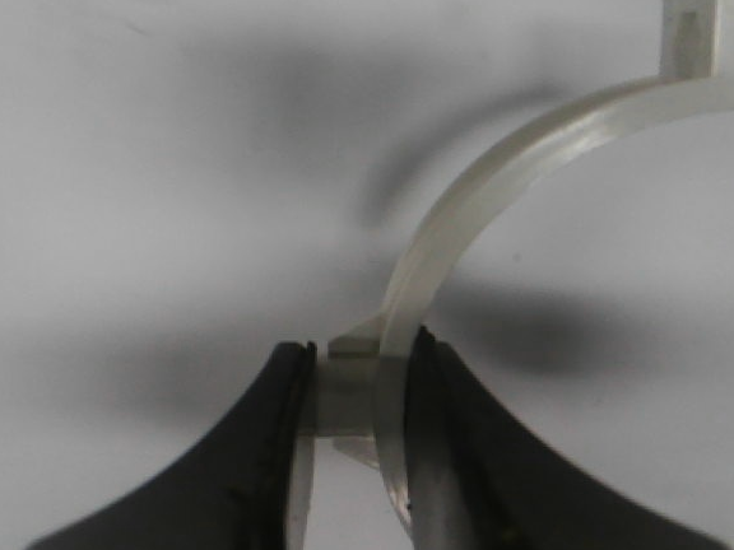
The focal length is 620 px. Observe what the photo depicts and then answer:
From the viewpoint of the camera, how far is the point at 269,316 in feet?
0.557

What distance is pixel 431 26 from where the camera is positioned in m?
0.160

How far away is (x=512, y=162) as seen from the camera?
0.368 feet

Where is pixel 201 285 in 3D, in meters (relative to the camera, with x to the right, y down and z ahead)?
(-0.044, 0.003, 0.166)

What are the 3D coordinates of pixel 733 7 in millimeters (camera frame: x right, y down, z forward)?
(61, -45, 103)

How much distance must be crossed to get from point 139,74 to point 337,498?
12.7cm

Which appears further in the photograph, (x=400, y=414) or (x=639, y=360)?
(x=639, y=360)

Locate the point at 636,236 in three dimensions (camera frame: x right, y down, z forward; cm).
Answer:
(7.6, -1.1, 17.9)

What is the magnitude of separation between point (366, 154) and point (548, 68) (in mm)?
54

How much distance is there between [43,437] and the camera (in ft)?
0.554

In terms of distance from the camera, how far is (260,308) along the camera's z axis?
169 millimetres

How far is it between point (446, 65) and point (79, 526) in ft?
0.447

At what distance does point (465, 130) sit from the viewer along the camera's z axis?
0.546 ft

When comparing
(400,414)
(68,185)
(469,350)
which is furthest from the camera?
(469,350)

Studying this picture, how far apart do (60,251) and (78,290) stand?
11mm

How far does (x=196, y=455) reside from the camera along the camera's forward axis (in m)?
0.082

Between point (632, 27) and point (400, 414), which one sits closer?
point (400, 414)

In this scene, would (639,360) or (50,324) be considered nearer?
(50,324)

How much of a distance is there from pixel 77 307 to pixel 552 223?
0.424 ft

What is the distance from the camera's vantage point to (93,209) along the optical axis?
0.519 ft

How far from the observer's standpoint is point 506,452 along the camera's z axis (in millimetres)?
81

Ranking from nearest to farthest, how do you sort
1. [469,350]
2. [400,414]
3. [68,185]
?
1. [400,414]
2. [68,185]
3. [469,350]

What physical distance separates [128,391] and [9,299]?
0.038 metres
